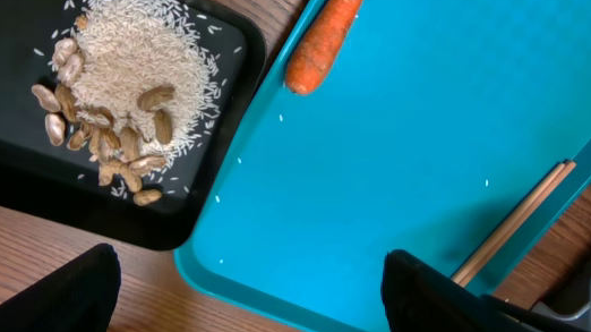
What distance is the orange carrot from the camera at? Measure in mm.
Close to 256 millimeters.
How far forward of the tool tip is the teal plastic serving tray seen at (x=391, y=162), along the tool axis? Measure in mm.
203 millimeters forward.
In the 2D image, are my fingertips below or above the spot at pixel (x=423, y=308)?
The fingertips appear above the spot at pixel (x=423, y=308) in the 2D image.
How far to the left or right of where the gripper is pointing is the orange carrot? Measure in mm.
Approximately 44 millimeters to the right.
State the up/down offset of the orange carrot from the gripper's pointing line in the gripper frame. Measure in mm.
Go 9 millimeters up.
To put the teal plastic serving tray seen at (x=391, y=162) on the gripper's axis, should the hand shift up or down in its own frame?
You'd move down.
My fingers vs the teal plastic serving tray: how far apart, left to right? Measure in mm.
Looks like 120 millimeters to the right.
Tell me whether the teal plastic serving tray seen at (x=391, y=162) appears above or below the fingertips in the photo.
In the photo, the teal plastic serving tray seen at (x=391, y=162) is above the fingertips.
